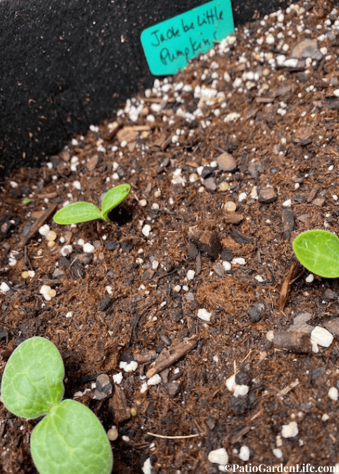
depth of the point at (4, 106)
~387 mm

Which is the far one, the point at (107, 363) or the point at (41, 57)?
the point at (41, 57)

Depth estimate for the small sprout in soil at (91, 208), please.
~356 mm

Could you estimate how far the green leaf at soil edge at (76, 213) is from the camera?
~353 mm

How far off is the point at (161, 142) from whoever took this picture?
~398 mm

